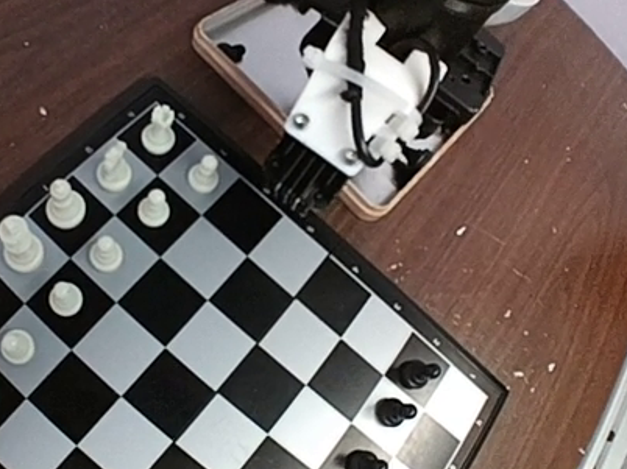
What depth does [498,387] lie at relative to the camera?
297 mm

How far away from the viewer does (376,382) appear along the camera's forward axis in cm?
26.9

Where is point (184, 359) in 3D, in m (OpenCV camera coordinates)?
(-0.060, 0.059, 0.238)

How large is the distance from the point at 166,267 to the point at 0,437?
0.115 meters

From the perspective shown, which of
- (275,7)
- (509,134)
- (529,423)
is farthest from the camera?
(509,134)

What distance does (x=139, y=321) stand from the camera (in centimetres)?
23.6

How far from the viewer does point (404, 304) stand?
29.1 centimetres

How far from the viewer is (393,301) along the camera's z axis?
0.950ft

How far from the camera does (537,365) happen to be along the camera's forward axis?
0.333 m

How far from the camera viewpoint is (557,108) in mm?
437

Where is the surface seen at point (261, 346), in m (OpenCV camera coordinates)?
(-0.025, 0.055, 0.254)

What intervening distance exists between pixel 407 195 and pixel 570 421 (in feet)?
0.655

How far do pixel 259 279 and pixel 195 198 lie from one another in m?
0.054

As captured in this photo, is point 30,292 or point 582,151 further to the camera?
point 582,151

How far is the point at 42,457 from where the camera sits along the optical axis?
199mm

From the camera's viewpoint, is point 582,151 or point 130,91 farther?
point 582,151

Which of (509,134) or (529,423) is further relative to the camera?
(509,134)

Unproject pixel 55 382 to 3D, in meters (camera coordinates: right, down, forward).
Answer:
(-0.116, 0.068, 0.212)

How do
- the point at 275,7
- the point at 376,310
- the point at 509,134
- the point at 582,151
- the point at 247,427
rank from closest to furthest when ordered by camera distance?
the point at 247,427
the point at 376,310
the point at 275,7
the point at 509,134
the point at 582,151

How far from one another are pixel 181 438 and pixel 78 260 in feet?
0.321

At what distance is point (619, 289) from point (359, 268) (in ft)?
0.838

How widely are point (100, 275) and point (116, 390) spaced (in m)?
0.056

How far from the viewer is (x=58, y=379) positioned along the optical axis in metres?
0.213
